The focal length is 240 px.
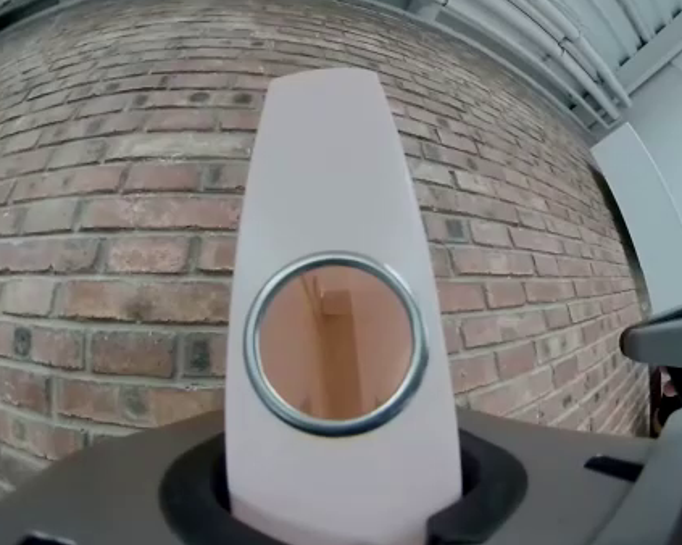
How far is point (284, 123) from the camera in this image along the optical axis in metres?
0.098

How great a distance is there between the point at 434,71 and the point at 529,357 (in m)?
0.844

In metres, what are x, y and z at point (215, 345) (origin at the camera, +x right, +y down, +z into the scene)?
(-0.139, 0.080, 0.246)

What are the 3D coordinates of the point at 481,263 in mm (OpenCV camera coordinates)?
(247, -16, 391)

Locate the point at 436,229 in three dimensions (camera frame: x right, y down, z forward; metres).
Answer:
(0.158, -0.072, 0.383)

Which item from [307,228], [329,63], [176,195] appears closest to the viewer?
[307,228]

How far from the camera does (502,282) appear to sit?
1.286 feet

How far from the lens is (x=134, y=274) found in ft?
0.794

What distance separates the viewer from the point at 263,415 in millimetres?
63

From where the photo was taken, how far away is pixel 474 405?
30.5 centimetres

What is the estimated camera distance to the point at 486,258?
39.7 centimetres

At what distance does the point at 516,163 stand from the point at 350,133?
2.378 feet

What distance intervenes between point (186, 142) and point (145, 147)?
6.5cm

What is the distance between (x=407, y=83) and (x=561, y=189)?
2.071 ft

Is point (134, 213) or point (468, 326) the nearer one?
point (134, 213)

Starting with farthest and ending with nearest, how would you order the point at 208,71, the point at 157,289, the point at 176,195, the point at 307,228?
the point at 208,71
the point at 176,195
the point at 157,289
the point at 307,228

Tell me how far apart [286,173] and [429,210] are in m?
0.355

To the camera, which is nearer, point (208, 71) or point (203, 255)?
point (203, 255)

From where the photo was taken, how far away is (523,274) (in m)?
0.419

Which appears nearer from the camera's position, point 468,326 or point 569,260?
point 468,326

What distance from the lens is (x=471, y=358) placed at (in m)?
0.327

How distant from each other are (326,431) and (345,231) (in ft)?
0.199

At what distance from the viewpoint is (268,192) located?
0.287 ft
